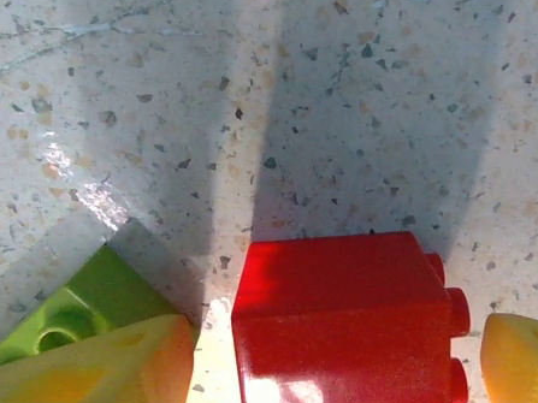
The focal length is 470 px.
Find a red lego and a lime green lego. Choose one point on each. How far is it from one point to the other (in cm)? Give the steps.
Red lego: at (346, 345), depth ≈ 8.3 cm
Lime green lego: at (69, 309), depth ≈ 9.2 cm
Offset in the image plane ≈ 5.4 cm
Depth offset = 9.2 - 8.3 = 0.9 cm
Total distance = sqrt(offset in the image plane^2 + depth offset^2) = sqrt(5.4^2 + 0.9^2) = 5.5 cm
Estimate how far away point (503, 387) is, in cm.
8.2
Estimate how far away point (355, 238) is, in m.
0.109
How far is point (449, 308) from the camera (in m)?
0.082
